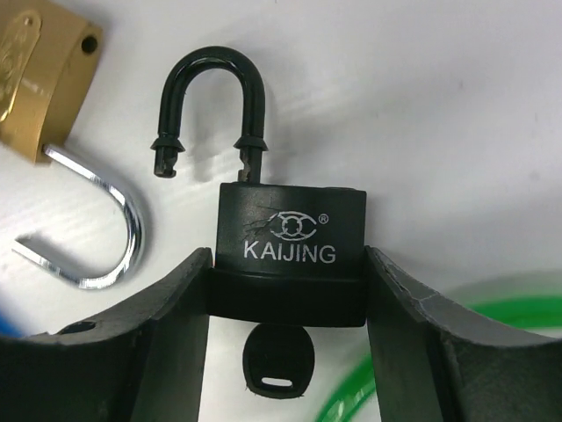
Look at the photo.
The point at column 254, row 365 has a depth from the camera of 13 cm.
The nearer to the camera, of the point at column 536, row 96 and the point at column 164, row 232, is the point at column 536, row 96.
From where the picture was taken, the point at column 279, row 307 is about 13 cm away.
